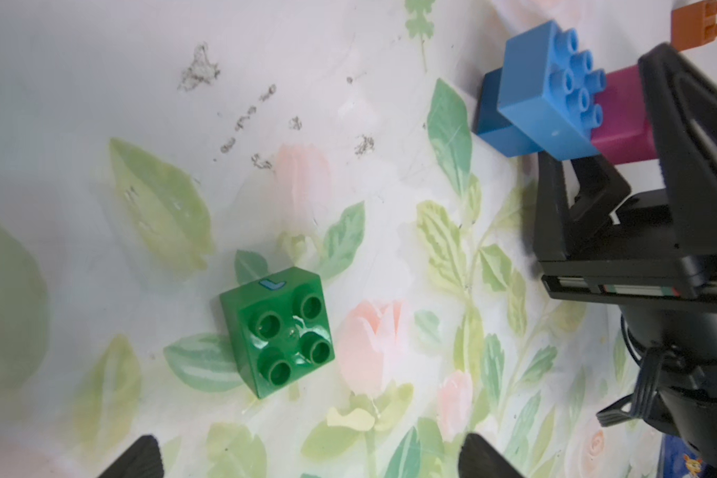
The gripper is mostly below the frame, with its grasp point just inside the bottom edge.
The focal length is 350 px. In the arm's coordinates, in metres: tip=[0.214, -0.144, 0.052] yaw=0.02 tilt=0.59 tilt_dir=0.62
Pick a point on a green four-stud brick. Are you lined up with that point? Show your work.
Green four-stud brick: at (277, 331)
Where the gripper would land: (271, 402)
Error right in the picture ≈ 0.001 m
Error up in the picture ≈ 0.025 m
Picture right, in the arm's axes = (cos(yaw), sin(yaw)) = (cos(0.02), sin(0.02)) = (1.000, 0.020)
Picture up, in the arm's axes = (-sin(yaw), cos(yaw)) = (-0.020, 1.000)
Move = error right × picture right + error up × picture up = 0.001 × (1.000, 0.020) + 0.025 × (-0.020, 1.000) = (0.001, 0.025) m
Target = tip + move = (0.214, -0.144) + (0.001, 0.025) = (0.215, -0.119) m
Distance to move = √(0.001² + 0.025²) = 0.025 m
Lined up (within 0.02 m)? 0.025 ≥ 0.02, so no
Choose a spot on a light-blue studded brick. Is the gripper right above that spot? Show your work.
Light-blue studded brick: at (546, 98)
Where the gripper would land: (271, 402)
Error right in the picture ≈ 0.117 m
Error up in the picture ≈ 0.103 m
Picture right, in the arm's axes = (cos(yaw), sin(yaw)) = (cos(0.02), sin(0.02)) = (1.000, 0.020)
Picture up, in the arm's axes = (-sin(yaw), cos(yaw)) = (-0.020, 1.000)
Move = error right × picture right + error up × picture up = 0.117 × (1.000, 0.020) + 0.103 × (-0.020, 1.000) = (0.115, 0.105) m
Target = tip + move = (0.214, -0.144) + (0.115, 0.105) = (0.329, -0.039) m
Distance to move = √(0.115² + 0.105²) = 0.156 m
Lined up (within 0.02 m)? 0.156 ≥ 0.02, so no
